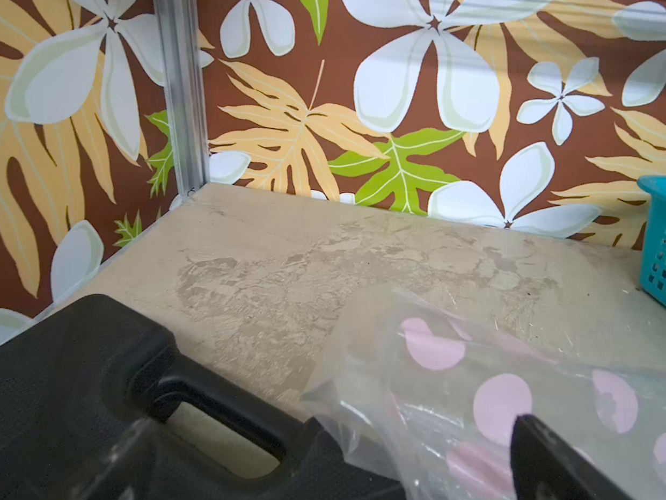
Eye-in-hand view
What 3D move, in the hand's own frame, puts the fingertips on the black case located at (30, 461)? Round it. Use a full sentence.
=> The fingertips will meet the black case located at (30, 461) after a gripper-frame move of 12 cm to the left, 5 cm down and 3 cm forward.
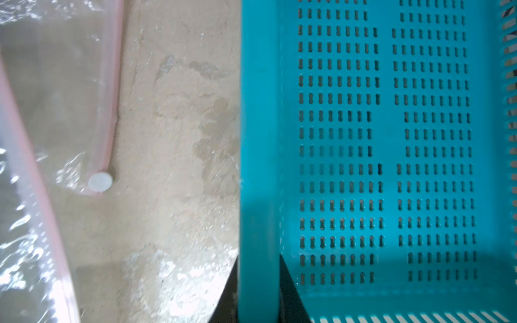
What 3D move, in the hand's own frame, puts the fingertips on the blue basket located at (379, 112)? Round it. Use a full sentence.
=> The fingertips will meet the blue basket located at (379, 112) after a gripper-frame move of 10 cm to the right, 5 cm up and 9 cm forward.
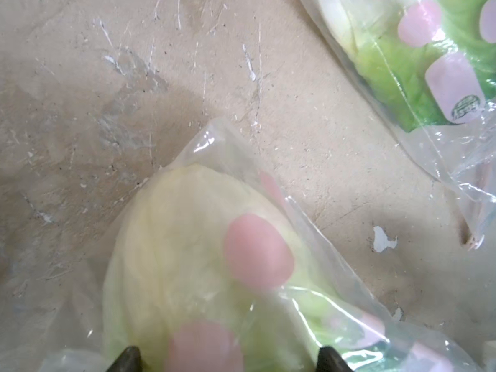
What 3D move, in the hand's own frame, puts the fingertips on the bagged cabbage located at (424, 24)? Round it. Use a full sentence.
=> The fingertips will meet the bagged cabbage located at (424, 24) after a gripper-frame move of 13 cm to the right, 10 cm up and 15 cm forward.
